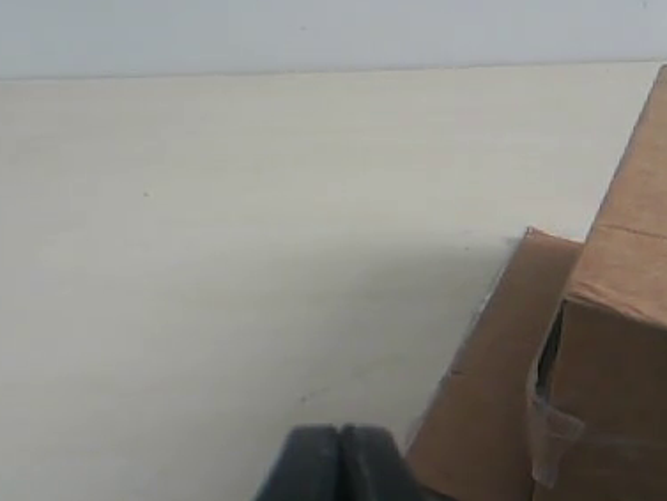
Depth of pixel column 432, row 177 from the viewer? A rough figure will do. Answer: 21 in
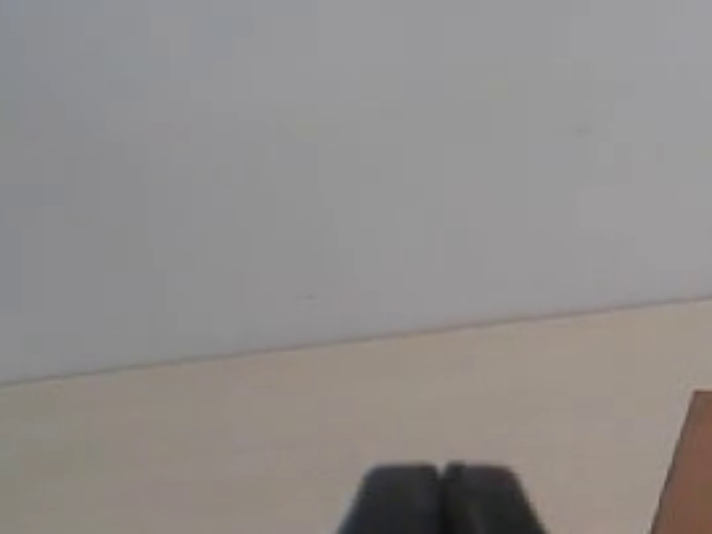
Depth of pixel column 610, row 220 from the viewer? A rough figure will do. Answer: 31 in
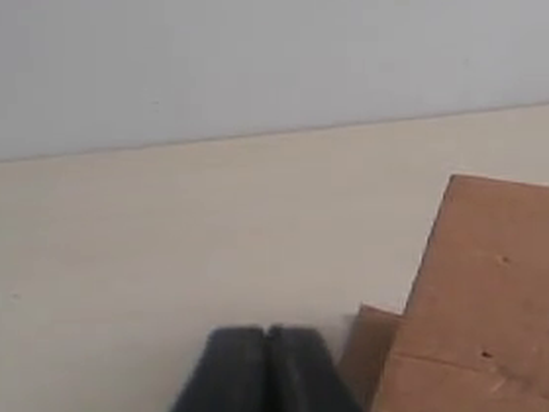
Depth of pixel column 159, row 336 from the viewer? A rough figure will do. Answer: 23 in
